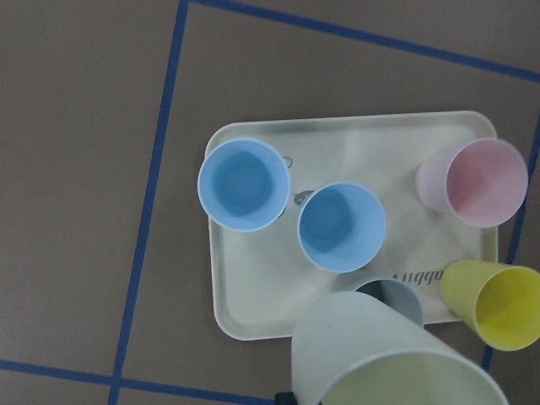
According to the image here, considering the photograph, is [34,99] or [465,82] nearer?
[34,99]

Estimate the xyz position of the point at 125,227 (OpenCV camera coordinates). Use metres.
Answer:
(-0.149, 0.023, 0.402)

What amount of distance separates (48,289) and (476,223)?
0.422 m

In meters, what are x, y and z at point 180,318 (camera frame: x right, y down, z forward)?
(-0.094, 0.120, 0.412)

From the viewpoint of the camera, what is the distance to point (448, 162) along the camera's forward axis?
34.3cm

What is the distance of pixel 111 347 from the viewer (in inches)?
16.08

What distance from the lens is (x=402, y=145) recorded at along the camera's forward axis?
1.369 feet

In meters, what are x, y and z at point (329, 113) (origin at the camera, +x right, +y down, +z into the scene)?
(0.062, -0.095, 0.410)

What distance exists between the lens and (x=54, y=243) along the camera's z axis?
1.304ft

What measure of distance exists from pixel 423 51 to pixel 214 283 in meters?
0.326

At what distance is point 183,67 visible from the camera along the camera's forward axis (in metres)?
0.396

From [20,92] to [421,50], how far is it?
0.410 metres

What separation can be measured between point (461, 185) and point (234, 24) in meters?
0.290

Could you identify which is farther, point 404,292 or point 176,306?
point 176,306

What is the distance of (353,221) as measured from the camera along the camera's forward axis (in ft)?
1.301

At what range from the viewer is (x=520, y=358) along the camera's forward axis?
1.454 ft

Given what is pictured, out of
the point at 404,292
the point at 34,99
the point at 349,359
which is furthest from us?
the point at 34,99

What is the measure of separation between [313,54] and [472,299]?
28.3 centimetres

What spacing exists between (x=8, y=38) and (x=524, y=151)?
1.798ft

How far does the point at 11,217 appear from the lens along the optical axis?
1.288ft

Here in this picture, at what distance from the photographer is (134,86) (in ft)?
1.290

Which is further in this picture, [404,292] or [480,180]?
[480,180]

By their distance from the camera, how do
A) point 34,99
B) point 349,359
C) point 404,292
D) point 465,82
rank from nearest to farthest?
point 349,359
point 404,292
point 34,99
point 465,82
